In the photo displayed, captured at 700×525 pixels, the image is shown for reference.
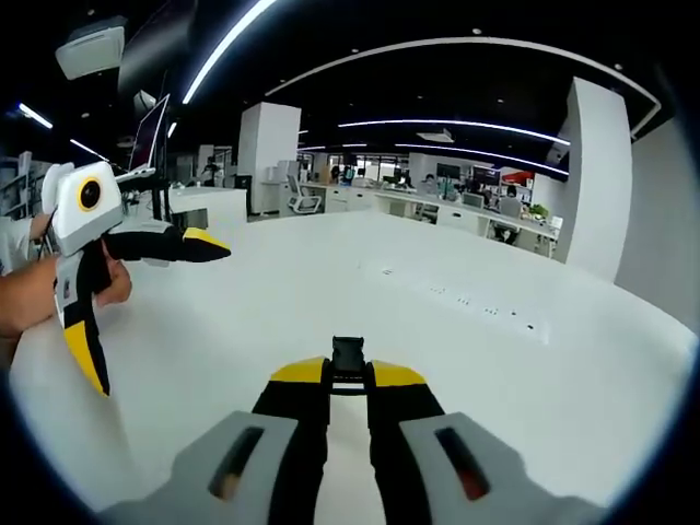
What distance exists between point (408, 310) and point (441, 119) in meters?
4.96

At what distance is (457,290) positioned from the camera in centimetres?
32.2

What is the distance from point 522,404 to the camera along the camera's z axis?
121 millimetres

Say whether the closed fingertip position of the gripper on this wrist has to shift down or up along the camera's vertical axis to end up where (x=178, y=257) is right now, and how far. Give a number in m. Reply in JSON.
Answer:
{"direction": "up", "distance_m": 0.059}

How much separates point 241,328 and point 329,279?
15.4 cm

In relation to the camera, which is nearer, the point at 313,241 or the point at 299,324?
the point at 299,324

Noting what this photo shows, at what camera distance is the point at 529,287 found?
34.6 centimetres

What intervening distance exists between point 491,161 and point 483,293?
574.6 centimetres

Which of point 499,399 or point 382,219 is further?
point 382,219

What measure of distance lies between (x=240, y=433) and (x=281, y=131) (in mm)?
5261

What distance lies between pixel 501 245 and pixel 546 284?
0.33m

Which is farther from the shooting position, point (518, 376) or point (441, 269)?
point (441, 269)

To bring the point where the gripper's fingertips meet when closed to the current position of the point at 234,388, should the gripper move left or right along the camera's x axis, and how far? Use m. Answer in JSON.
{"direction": "left", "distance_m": 0.096}

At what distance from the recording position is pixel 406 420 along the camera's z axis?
0.197 feet

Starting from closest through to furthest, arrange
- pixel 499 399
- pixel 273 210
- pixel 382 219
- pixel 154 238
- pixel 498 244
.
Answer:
pixel 499 399 < pixel 154 238 < pixel 498 244 < pixel 382 219 < pixel 273 210

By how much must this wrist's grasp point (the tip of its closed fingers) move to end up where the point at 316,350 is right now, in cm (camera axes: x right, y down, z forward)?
(-3.9, 2.3, 6.3)

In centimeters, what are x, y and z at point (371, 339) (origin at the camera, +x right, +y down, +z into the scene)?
(2.2, 7.5, 21.1)

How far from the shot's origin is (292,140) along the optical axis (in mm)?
4496

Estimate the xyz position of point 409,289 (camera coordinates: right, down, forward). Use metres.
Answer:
(0.086, 0.040, 0.318)

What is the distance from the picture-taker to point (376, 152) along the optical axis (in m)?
4.92

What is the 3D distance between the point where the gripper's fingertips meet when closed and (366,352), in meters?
0.07

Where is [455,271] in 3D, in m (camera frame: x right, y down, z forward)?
(0.198, 0.020, 0.397)

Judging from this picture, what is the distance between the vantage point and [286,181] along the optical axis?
12.118 feet

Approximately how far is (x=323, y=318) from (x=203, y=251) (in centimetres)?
14.0

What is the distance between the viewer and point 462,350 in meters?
0.20

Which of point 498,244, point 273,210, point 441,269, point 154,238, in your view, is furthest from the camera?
point 273,210

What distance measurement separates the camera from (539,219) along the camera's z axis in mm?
3377
